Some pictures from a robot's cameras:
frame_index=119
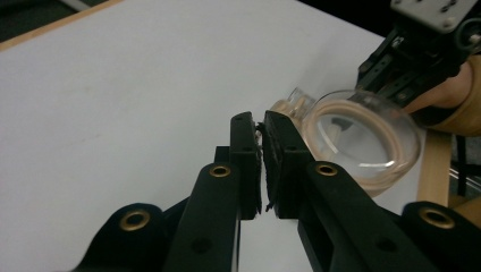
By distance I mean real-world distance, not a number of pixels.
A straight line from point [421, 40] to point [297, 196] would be 22.1 cm long.
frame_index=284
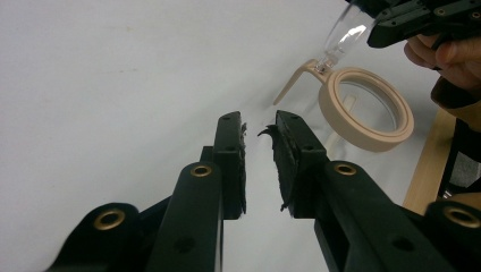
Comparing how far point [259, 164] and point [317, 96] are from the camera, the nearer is point [259, 164].
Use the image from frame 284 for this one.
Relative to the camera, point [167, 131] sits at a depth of 24.3 cm.
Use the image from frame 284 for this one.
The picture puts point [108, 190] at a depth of 19.9 cm.
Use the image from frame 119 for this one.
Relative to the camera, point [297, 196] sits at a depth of 8.4 cm.
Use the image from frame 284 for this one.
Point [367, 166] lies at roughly 29.1 cm from the camera.
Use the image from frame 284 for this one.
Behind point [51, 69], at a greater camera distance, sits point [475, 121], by 6.0 cm.
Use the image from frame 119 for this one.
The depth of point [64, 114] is 26.7 cm.
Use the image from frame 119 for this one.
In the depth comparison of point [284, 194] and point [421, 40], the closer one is point [284, 194].
